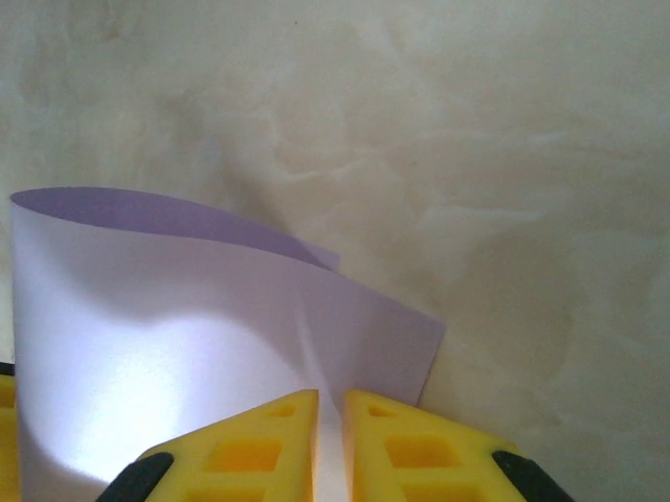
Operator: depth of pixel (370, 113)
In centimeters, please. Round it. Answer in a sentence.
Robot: The distance between the lens and pixel (370, 113) is 8 cm.
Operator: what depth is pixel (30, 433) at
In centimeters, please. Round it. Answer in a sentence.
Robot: In camera coordinates, pixel (30, 433) has a depth of 12 cm.
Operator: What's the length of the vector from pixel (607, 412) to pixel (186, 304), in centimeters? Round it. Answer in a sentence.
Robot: The Euclidean distance from pixel (607, 412) to pixel (186, 304) measures 9 cm.
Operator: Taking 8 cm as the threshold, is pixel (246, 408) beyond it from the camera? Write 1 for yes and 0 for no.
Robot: 1
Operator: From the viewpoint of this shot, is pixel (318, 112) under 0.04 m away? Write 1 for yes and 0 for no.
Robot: 0
